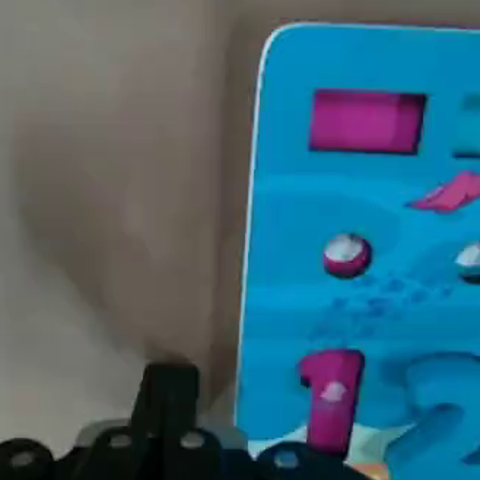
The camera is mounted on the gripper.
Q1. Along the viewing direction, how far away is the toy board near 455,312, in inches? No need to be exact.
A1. It's 6 in away.

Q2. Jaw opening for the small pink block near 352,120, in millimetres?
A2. Close to 13 mm.

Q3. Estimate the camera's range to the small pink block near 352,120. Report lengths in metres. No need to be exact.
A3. Depth: 0.13 m.

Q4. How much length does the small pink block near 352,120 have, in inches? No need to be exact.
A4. Looks like 1 in.

